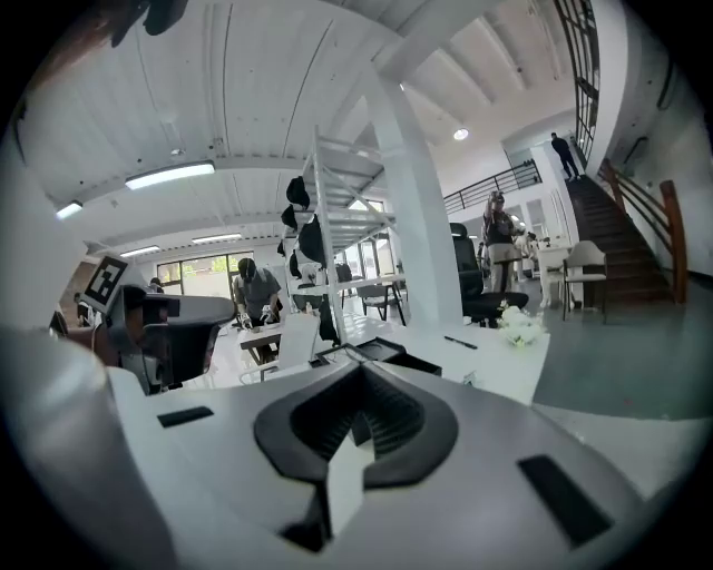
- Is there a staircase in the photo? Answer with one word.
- Yes
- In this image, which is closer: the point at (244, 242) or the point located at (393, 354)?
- The point located at (393, 354).
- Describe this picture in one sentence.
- A fisheye view over a gripper shows a bright white workshop with tables, chairs, a metal rack, a few people and a staircase on the right.
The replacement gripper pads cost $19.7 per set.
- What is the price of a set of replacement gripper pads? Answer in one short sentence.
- A set costs $19.7.
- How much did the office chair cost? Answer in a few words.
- Can't tell from the photo.
